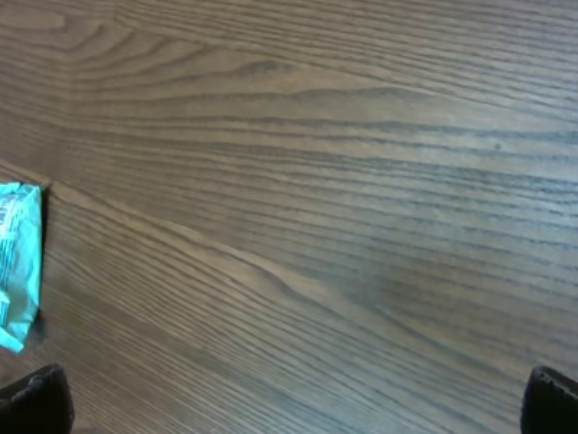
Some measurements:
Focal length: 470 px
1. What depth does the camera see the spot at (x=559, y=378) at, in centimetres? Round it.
Roughly 8 cm
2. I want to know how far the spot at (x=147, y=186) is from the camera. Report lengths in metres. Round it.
Roughly 0.33 m
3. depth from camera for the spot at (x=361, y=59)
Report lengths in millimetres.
Roughly 269 mm
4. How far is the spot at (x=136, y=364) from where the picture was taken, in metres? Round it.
Roughly 0.33 m
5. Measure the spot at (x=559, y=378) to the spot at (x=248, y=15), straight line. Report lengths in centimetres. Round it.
Roughly 28 cm
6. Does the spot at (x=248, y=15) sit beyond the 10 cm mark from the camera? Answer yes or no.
Yes
